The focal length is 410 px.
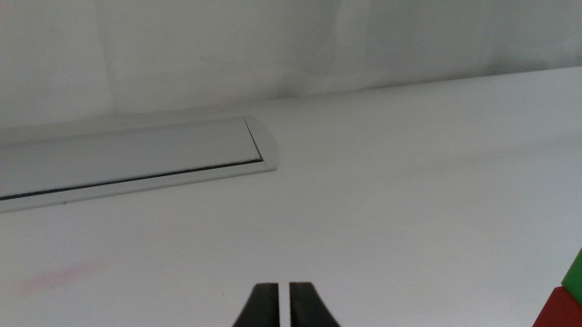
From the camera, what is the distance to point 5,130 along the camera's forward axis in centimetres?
44.3

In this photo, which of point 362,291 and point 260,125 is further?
point 260,125

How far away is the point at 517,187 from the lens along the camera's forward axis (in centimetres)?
37.1

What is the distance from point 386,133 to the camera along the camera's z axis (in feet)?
1.46

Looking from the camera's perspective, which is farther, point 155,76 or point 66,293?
point 155,76

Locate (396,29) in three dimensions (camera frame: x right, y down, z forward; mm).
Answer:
(132, -177, 536)

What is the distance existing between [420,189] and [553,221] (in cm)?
10.6

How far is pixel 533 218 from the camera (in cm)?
33.9

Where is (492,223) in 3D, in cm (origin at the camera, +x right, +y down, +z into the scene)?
(15.9, 4.7, 33.5)

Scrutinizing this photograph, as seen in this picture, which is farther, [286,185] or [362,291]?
[286,185]

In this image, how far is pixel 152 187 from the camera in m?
0.37

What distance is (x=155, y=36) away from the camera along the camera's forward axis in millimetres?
435

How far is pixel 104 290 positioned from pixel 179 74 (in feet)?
0.87

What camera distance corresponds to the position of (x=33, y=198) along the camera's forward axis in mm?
356

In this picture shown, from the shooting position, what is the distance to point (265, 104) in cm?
49.9

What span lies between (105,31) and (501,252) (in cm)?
41.3

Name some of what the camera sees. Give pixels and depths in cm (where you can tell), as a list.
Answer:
- green cube (575,271)
- red cube (563,312): 19.6 cm

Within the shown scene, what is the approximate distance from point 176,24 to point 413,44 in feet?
1.01
